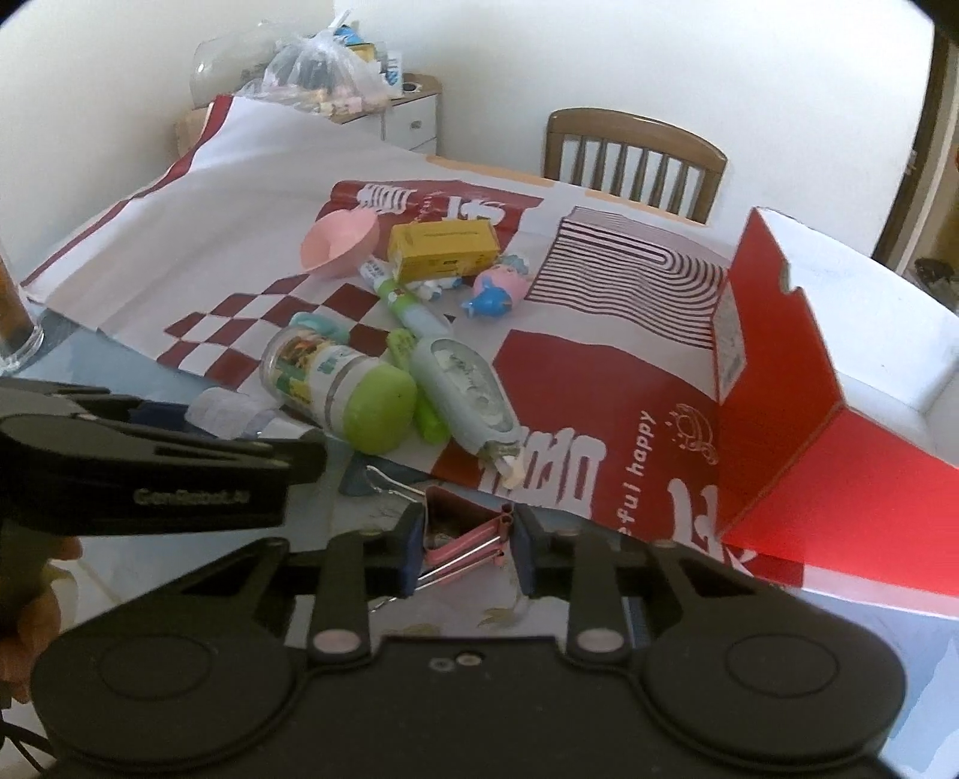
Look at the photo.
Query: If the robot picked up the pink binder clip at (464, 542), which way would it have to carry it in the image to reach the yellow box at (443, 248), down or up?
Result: up
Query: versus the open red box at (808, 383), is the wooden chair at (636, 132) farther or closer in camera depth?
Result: farther
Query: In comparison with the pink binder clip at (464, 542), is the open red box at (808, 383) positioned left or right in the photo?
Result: right
